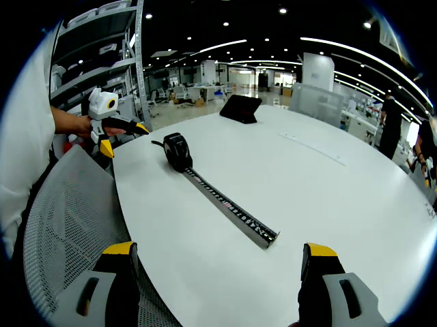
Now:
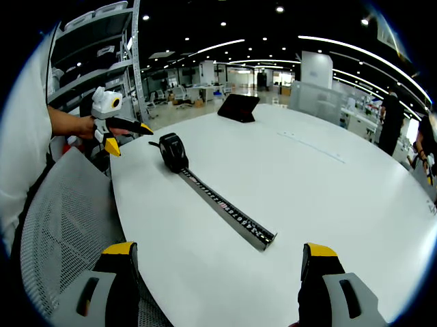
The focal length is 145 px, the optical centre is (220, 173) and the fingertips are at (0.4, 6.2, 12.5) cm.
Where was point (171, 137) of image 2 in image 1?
[175, 137]
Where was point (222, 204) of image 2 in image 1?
[227, 204]
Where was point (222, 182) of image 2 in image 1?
[225, 181]
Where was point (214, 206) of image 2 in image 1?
[219, 205]
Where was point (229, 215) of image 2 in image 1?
[233, 214]
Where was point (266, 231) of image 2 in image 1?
[269, 230]
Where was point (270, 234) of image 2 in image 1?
[272, 232]
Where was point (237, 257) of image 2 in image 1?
[241, 255]
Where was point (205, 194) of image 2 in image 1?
[210, 193]
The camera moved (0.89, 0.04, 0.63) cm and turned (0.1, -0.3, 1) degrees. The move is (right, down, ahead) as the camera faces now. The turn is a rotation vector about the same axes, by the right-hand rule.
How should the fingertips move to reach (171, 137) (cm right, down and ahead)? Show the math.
Match in image 1: (175, 137)
Lens distortion: small
Without the rotation = (175, 137) rotated by (-0.1, 0.3, -1) degrees = (175, 138)
Parallax in x = 175 - 171 = 4 px, too small to triangulate
Depth by eye ~ 31.1 cm
Right of the camera ~ -11.3 cm
Down from the camera ~ -8.1 cm
From the fingertips = (right, down, depth) - fingertips = (-11.3, -8.1, 31.1) - (0.4, 6.2, 12.5) = (-11.7, -14.3, 18.6) cm
If I closed now, would that point be between the fingertips? no
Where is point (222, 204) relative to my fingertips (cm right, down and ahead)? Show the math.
Match in image 1: (227, 204)
Lens distortion: small
Without the rotation = (227, 204) rotated by (-0.1, 0.3, -1) degrees = (228, 204)
Parallax in x = 228 - 222 = 6 px, too small to triangulate
Depth by eye ~ 23.9 cm
Right of the camera ~ 0.4 cm
Down from the camera ~ 5.3 cm
From the fingertips = (right, down, depth) - fingertips = (0.4, 5.3, 23.9) - (0.4, 6.2, 12.5) = (0.0, -0.9, 11.4) cm
If I closed now, would that point be between the fingertips? no
